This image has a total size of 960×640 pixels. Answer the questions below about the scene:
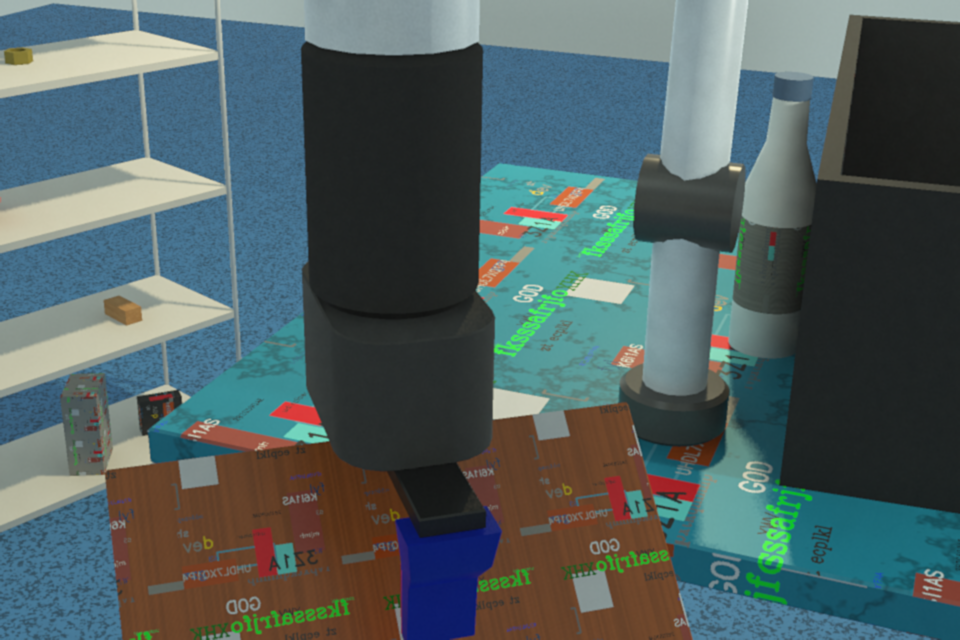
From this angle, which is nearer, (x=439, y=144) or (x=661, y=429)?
(x=439, y=144)

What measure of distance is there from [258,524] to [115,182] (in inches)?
80.73

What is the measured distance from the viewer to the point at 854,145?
1.382 m

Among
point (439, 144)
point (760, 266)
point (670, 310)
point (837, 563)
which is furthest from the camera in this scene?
point (760, 266)

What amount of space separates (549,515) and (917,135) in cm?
105.9

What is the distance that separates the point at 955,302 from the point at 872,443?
0.369 feet

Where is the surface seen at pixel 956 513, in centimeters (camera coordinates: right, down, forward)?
(31.8, 12.9, 87.5)

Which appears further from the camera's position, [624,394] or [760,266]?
[760,266]

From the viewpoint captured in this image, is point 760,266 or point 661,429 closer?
point 661,429

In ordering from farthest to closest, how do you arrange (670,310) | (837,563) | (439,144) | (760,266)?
(760,266), (670,310), (837,563), (439,144)

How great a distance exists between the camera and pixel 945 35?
131.5cm

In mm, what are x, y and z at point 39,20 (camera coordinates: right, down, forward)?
(-2102, -1429, 6261)

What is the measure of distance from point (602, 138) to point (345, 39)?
166.79 inches

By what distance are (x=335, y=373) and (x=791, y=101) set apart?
2.436ft

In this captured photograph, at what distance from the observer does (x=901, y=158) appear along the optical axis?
1373 millimetres

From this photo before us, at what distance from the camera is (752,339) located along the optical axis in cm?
109.4

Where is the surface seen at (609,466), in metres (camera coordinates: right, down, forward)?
(0.043, 0.049, 0.439)

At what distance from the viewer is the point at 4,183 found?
12.903 feet

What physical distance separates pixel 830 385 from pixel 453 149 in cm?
57.4

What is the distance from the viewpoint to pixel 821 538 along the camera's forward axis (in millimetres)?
844

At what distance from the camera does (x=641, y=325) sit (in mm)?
1154

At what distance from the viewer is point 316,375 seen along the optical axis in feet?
1.287

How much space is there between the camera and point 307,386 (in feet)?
1.350
